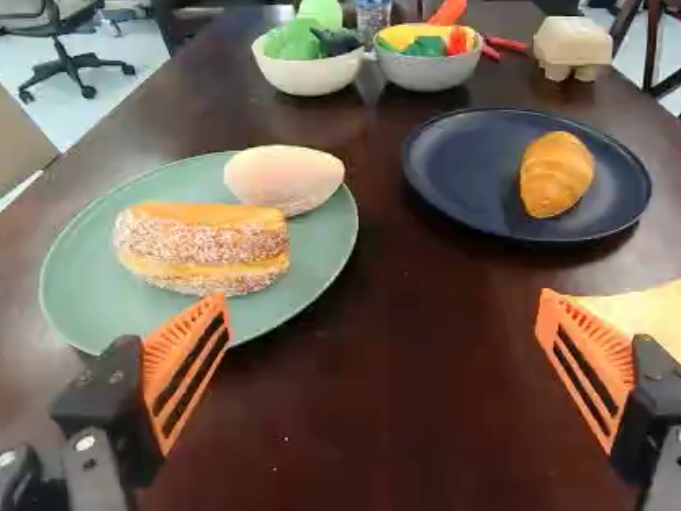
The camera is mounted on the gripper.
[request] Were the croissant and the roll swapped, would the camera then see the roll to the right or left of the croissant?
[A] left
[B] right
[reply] [B] right
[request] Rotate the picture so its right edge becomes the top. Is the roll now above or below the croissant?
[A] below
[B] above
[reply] [A] below
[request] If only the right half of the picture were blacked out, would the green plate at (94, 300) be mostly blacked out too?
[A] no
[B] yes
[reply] [A] no
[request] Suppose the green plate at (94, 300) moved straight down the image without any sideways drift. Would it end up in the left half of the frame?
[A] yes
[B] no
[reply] [A] yes
